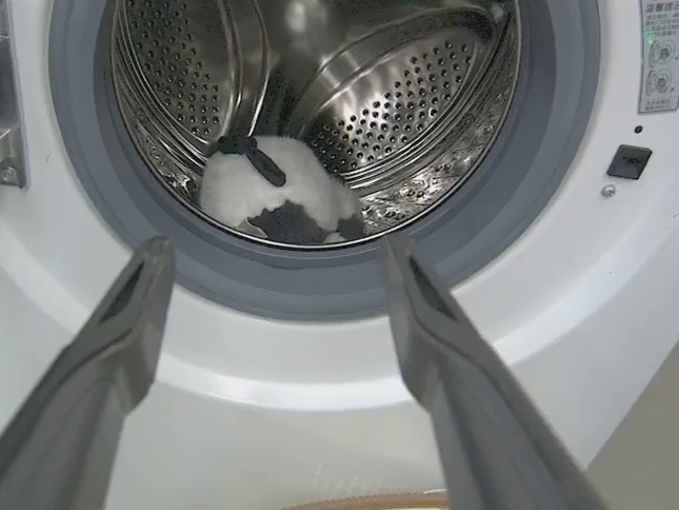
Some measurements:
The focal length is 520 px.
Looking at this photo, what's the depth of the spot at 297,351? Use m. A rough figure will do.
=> 0.43m
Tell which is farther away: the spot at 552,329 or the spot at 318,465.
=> the spot at 318,465
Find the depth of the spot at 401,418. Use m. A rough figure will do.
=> 0.45m
